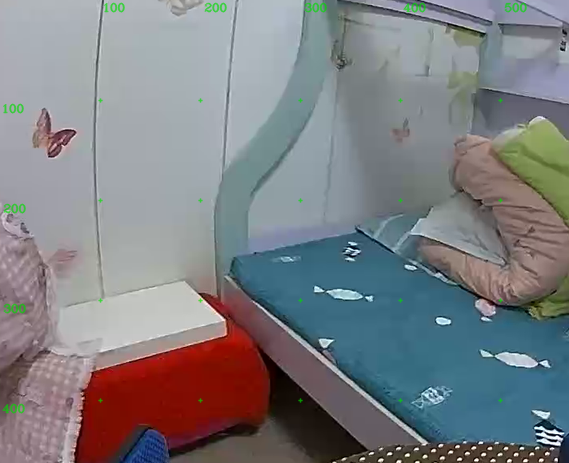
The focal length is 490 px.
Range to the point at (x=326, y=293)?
Around 4.5 feet
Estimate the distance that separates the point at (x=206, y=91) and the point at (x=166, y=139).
Around 0.6 feet
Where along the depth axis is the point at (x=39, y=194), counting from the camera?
Around 4.1 feet
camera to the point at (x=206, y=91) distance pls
Around 4.6 feet
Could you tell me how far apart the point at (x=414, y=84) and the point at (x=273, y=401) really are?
Around 4.1 feet
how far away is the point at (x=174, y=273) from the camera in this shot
Around 5.0 feet
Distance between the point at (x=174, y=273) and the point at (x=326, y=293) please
Around 1.6 feet
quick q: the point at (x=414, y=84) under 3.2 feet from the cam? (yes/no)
No
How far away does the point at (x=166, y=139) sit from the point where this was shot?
Around 4.6 feet
